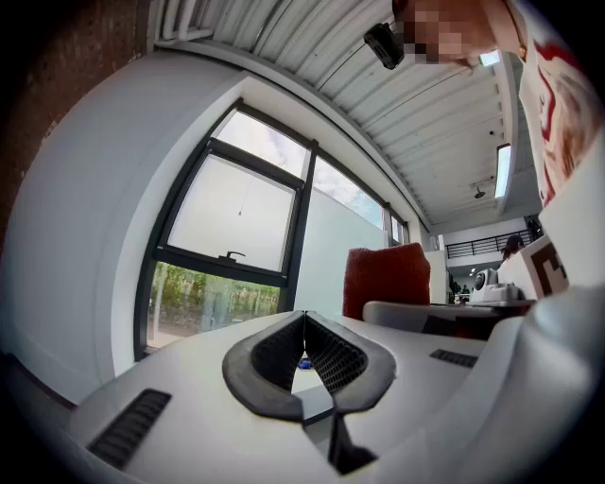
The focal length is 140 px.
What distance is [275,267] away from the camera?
3.633 feet

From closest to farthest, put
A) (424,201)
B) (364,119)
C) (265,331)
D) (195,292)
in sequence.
(265,331) < (195,292) < (364,119) < (424,201)

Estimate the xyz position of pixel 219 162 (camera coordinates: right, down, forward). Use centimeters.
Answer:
(-67.0, -67.5, 98.8)

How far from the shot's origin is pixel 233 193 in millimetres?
1020

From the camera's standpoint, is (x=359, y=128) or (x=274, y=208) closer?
(x=274, y=208)

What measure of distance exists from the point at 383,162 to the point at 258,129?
180.5cm

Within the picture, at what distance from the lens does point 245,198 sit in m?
1.066

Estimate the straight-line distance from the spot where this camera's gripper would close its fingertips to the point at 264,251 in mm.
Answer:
1012

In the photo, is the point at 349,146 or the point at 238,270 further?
the point at 349,146

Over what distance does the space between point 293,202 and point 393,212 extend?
2.486 meters

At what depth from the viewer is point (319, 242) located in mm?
1397

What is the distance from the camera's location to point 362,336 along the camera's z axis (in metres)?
0.067

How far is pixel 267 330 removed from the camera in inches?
2.98

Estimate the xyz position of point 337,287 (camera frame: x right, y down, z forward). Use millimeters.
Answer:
(385, 463, 1428)

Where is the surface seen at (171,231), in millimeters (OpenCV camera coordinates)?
(-823, -80, 720)

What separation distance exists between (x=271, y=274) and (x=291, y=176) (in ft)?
2.983

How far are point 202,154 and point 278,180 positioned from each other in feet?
2.170

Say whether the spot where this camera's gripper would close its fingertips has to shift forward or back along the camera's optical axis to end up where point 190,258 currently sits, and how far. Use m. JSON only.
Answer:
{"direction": "forward", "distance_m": 0.631}

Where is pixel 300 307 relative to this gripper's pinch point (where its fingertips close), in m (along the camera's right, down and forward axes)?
(-0.016, 0.489, 1.034)

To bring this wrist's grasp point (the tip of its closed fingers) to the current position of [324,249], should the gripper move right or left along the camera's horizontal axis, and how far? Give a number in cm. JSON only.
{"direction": "right", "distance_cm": 23.1}

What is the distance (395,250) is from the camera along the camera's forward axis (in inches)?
4.06

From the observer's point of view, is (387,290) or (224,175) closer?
(387,290)

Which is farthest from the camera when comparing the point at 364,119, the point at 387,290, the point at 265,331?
the point at 364,119

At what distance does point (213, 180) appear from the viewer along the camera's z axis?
0.945 m

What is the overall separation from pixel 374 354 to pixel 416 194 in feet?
12.147

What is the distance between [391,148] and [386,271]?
8.725 ft

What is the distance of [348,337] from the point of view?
0.068m
